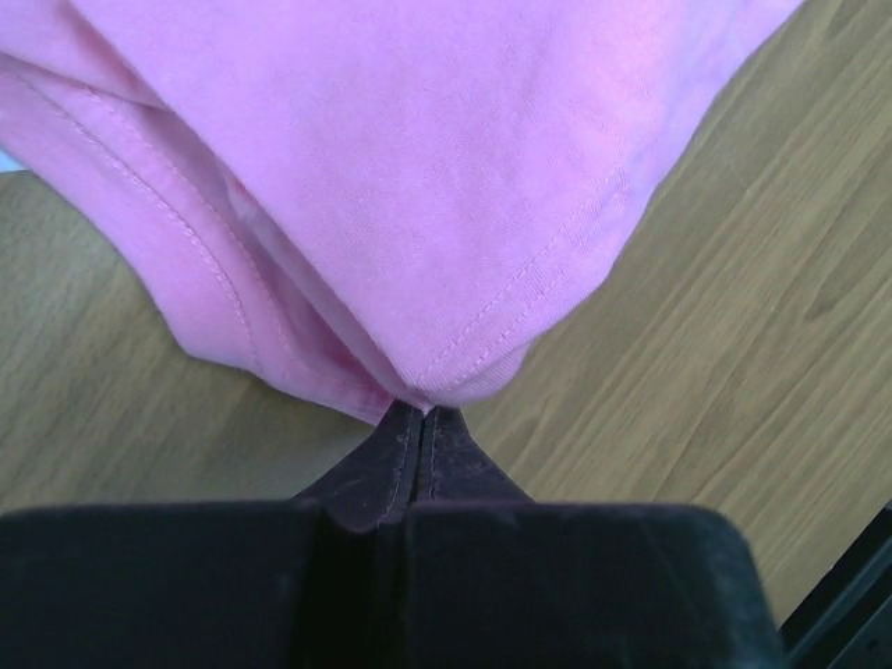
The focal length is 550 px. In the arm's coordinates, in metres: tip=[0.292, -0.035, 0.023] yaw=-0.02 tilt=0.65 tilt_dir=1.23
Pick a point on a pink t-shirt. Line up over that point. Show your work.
Pink t-shirt: at (357, 195)
Going straight down, the gripper lands at: (420, 386)
Gap right in the picture ≈ -0.017 m
Gap up in the picture ≈ 0.055 m
Picture right, in the arm's axes = (cos(yaw), sin(yaw)) = (cos(-0.02), sin(-0.02)) = (1.000, -0.020)
Picture up, in the arm's axes = (-sin(yaw), cos(yaw)) = (0.020, 1.000)
Move = gap right * picture right + gap up * picture up = -0.017 * (1.000, -0.020) + 0.055 * (0.020, 1.000) = (-0.016, 0.055) m
New position = tip + move = (0.292, -0.035) + (-0.016, 0.055) = (0.276, 0.020) m
Distance to move = sqrt((-0.016)^2 + 0.055^2) = 0.057 m
Lined up to begin with (within 0.02 m)? 0.057 >= 0.02, so no
